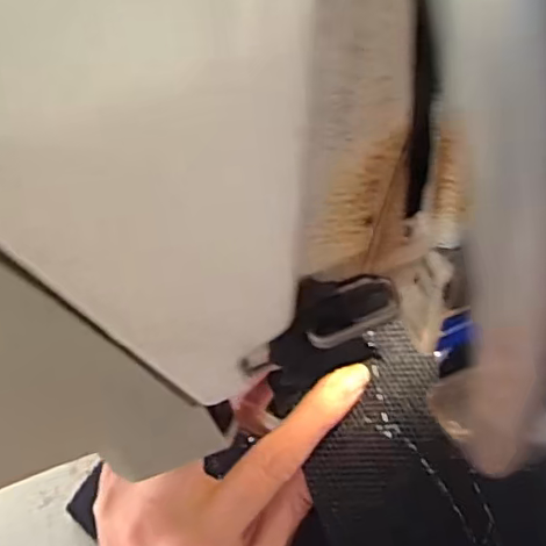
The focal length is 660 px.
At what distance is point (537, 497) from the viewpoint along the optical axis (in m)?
0.32

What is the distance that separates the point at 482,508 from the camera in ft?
0.80

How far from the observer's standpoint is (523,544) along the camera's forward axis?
31.8 cm

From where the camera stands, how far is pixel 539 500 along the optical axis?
0.32 metres

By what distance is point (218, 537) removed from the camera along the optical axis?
9.40 inches

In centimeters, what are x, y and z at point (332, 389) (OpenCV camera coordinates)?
(2.4, 4.5, 25.1)

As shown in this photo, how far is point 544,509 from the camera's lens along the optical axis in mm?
321

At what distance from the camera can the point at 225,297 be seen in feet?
0.37

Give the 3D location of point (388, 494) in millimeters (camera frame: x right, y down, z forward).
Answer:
(58, 108, 320)

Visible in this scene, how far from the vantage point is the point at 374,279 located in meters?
0.13

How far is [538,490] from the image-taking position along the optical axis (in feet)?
1.06
